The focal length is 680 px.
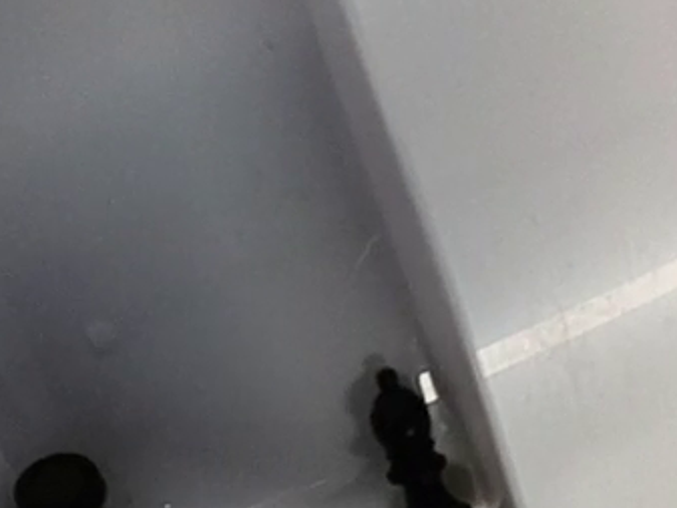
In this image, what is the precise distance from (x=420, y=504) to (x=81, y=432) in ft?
0.195

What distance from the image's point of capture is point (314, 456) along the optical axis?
4.44 inches

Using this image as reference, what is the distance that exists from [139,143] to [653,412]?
0.104 meters

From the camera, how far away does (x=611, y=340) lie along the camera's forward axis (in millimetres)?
114

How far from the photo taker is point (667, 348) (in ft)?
0.380

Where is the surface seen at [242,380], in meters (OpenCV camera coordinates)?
(-0.016, 0.021, 0.109)

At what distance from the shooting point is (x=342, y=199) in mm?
104

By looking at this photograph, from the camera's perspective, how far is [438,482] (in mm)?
109

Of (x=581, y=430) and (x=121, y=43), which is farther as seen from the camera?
(x=581, y=430)

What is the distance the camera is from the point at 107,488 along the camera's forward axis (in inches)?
4.11

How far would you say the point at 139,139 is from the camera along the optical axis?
10.0 cm

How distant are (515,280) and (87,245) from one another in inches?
2.74

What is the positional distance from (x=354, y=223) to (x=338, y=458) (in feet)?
0.134

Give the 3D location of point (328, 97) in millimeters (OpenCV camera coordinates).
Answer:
(-2, -24, 101)

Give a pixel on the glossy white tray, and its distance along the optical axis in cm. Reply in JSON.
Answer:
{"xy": [571, 107], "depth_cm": 10.5}

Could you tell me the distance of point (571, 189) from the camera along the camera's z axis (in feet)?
0.353
